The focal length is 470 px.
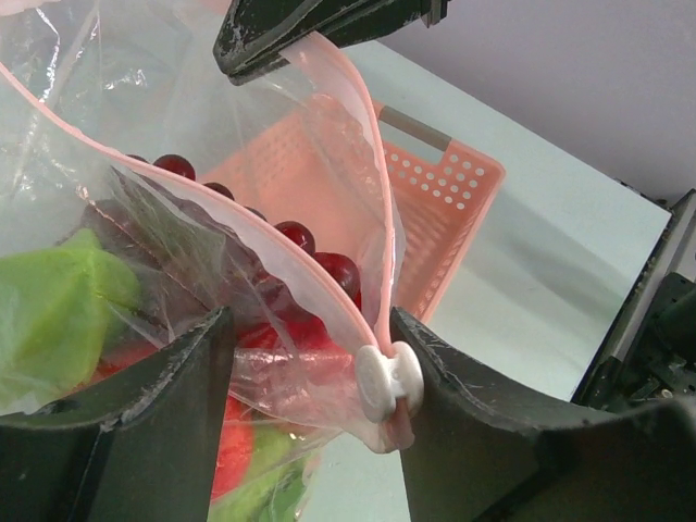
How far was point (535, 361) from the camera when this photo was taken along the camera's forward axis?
1.446 feet

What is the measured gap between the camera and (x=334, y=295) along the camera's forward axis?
11.5cm

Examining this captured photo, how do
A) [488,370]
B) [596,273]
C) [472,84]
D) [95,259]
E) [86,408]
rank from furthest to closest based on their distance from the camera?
[472,84]
[596,273]
[95,259]
[488,370]
[86,408]

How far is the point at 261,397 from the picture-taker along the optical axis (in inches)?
5.55

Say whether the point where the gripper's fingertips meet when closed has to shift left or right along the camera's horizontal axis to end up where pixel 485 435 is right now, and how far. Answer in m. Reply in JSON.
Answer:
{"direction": "right", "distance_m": 0.032}

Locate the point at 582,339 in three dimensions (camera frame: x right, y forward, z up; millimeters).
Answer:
(227, 471, -77)

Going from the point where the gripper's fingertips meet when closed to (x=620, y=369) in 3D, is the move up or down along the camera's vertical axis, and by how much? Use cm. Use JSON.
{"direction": "down", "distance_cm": 8.2}

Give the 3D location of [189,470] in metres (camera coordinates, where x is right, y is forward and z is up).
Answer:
(-0.033, 0.094, -0.043)

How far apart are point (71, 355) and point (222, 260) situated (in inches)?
2.36

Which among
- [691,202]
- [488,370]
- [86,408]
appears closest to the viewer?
[86,408]

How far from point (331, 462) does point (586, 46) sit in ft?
2.148

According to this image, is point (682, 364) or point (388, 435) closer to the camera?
point (388, 435)

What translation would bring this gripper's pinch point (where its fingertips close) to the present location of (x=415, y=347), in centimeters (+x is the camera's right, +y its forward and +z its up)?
(2.9, -3.5, -0.1)

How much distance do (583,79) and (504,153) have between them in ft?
0.588

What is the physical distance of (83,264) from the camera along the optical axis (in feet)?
0.474

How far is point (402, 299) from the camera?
0.445 meters

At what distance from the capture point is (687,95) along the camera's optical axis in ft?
2.088

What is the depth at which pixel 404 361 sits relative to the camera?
0.106 m

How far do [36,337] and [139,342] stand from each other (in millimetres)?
33

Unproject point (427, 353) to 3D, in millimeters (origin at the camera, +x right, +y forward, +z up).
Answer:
(18, 106, -21)

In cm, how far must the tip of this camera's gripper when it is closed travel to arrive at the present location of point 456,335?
31.4

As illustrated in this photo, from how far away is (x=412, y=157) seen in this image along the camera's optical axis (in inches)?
20.17

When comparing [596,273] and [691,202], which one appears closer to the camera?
[596,273]

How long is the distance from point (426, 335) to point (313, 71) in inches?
4.19

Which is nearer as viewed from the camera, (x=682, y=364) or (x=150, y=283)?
(x=150, y=283)

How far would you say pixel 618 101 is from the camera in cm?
68.6

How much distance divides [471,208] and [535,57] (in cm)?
36.4
